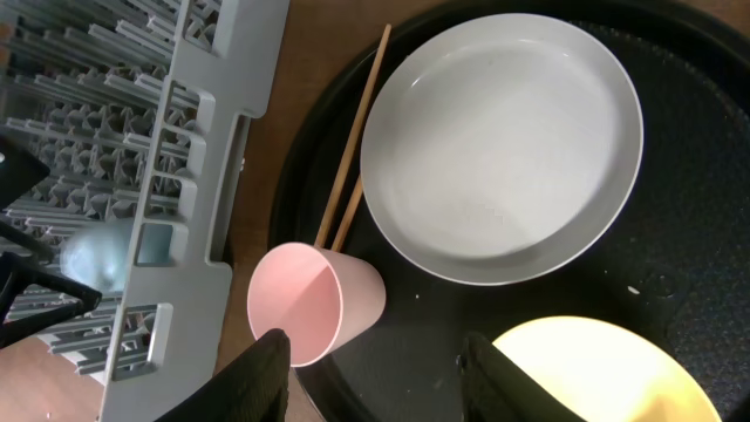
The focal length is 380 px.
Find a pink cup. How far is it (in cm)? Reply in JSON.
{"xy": [316, 293], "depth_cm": 28.5}
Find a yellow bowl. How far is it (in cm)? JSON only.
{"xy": [611, 375], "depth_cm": 22.3}
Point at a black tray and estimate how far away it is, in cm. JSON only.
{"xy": [673, 250], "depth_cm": 21.9}
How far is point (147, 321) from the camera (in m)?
0.336
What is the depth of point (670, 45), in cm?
22.6
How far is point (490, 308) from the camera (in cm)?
26.3
